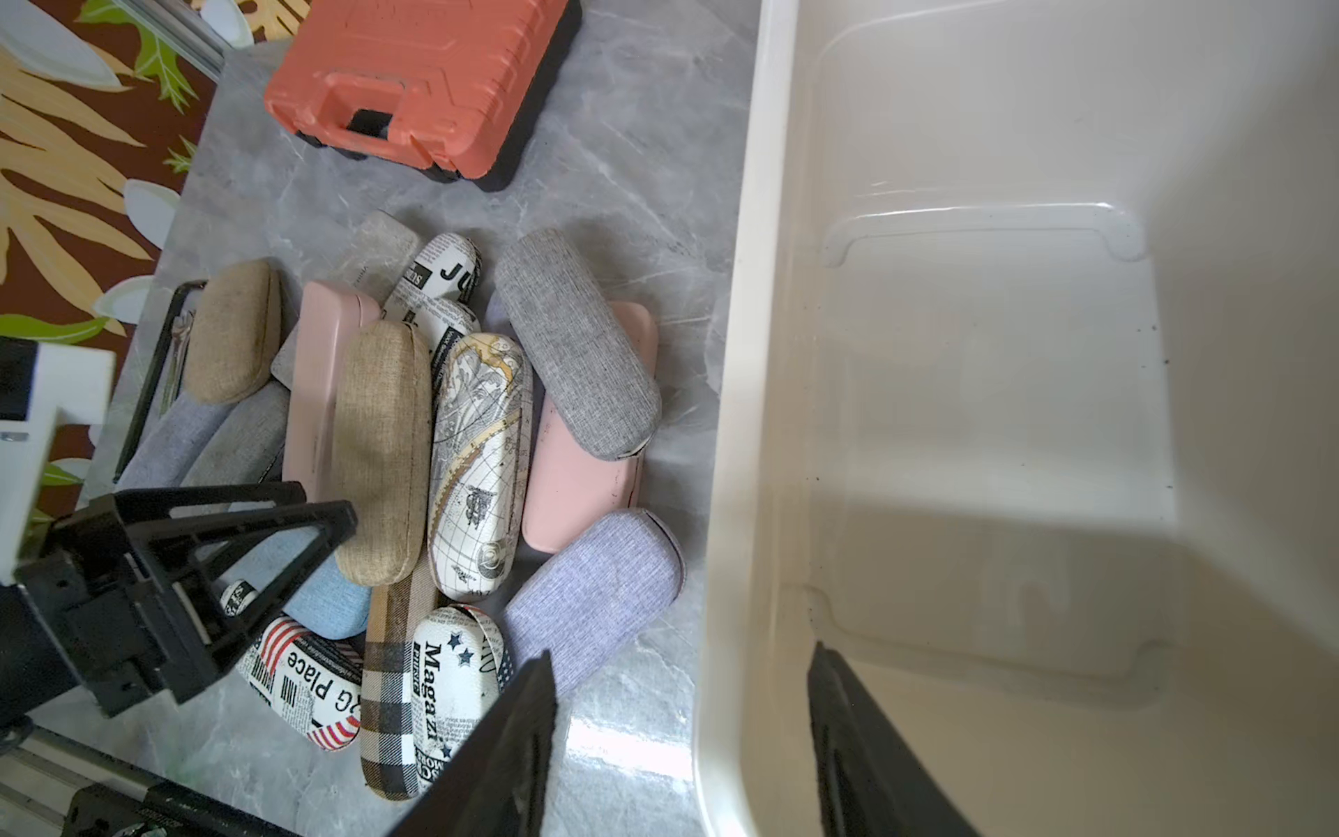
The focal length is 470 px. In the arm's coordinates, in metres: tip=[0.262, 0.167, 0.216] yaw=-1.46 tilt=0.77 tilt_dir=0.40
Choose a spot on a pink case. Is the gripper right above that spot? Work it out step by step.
Pink case: at (583, 486)
Where the gripper would land: (702, 653)
Offset right in the picture: about -0.107 m
Offset up in the picture: about 0.062 m
Picture right, in the arm's axes = (cos(yaw), sin(yaw)) = (cos(-1.46), sin(-1.46)) = (0.111, -0.994)
Picture up, in the arm's axes = (-sin(yaw), cos(yaw)) = (0.994, 0.111)
Move = offset right * picture right + offset up * picture up = -0.107 * (0.111, -0.994) + 0.062 * (0.994, 0.111) = (0.050, 0.113) m
Target = tip + move = (0.262, 0.167) + (0.050, 0.113) = (0.312, 0.280) m
Distance to move = sqrt(0.050^2 + 0.113^2) = 0.124 m
Lined up (within 0.02 m)? 0.124 >= 0.02, so no
